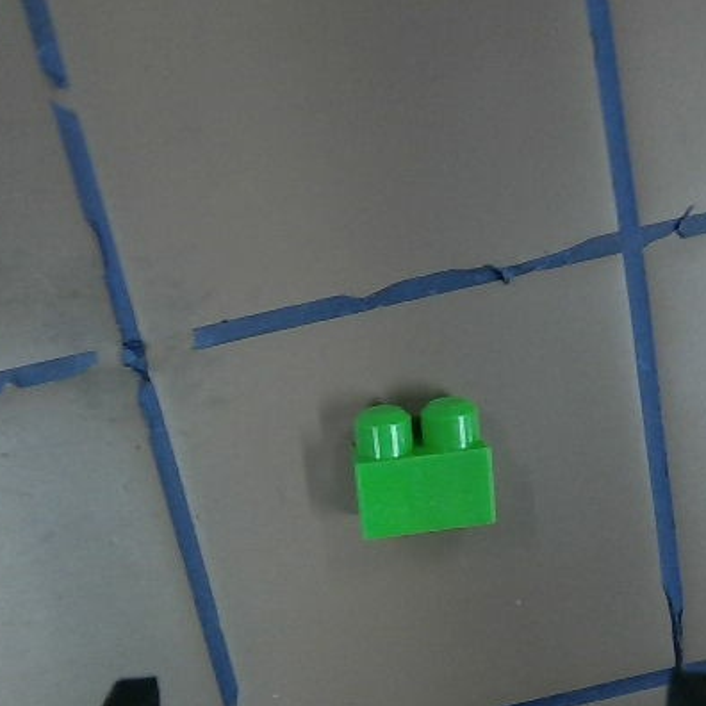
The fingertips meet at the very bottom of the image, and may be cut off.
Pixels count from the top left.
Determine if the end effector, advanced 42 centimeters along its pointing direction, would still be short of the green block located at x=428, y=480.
Nope

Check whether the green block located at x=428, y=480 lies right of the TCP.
Yep

